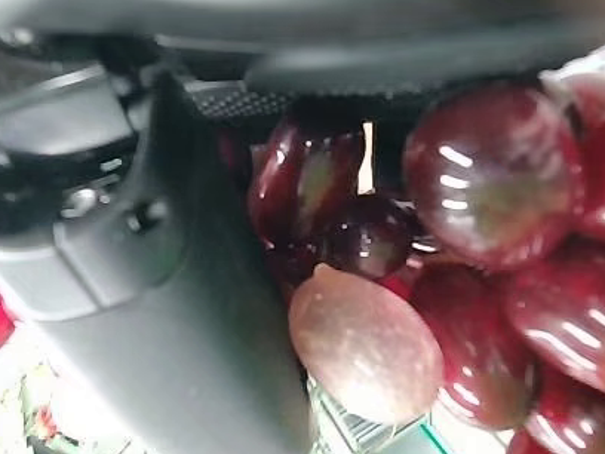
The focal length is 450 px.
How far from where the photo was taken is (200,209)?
6.6 cm

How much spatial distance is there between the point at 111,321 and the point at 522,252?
0.067 metres

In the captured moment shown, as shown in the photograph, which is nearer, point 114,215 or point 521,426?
point 114,215

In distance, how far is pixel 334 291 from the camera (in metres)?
0.096

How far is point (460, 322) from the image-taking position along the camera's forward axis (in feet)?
0.288

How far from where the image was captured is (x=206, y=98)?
0.101 m

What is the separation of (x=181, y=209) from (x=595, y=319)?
65 mm

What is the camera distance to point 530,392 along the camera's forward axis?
0.281 ft

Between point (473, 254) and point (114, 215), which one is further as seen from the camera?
point (473, 254)

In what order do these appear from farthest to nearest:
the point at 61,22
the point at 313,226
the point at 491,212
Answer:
the point at 313,226 → the point at 491,212 → the point at 61,22

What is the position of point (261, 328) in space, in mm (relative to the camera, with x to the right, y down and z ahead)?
(-8, 20, 85)

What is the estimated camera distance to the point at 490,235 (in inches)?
2.95

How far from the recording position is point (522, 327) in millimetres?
81

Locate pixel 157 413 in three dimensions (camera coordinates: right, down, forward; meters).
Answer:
(-0.028, 0.036, 0.082)

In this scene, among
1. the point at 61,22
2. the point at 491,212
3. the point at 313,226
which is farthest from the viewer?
the point at 313,226

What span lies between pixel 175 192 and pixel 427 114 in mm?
47

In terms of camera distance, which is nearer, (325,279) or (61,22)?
(61,22)

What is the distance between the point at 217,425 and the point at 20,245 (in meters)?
0.053

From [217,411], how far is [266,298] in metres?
0.025

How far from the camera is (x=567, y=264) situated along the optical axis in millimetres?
78

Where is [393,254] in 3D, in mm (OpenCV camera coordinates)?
(20, 6, 99)

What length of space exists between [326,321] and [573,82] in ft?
0.210

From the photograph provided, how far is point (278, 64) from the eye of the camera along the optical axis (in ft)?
0.194
